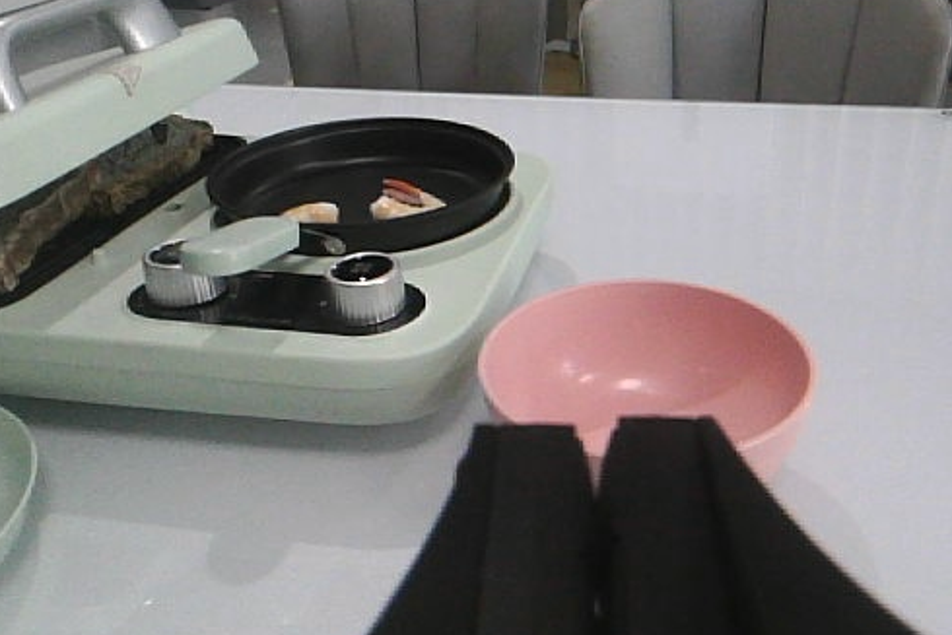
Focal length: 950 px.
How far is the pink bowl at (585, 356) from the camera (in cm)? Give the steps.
Physical span ~ 13.1 cm
Edges: (478, 366), (812, 385)
Span in the image = sqrt((812 - 478)**2 + (385 - 366)**2) = 335 px
Distance from the camera = focal length * physical span / span in the image = 950 * 13.1 / 335 = 37.1 cm
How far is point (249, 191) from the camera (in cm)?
54.0
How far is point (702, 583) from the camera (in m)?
0.084
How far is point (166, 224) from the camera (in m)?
0.501
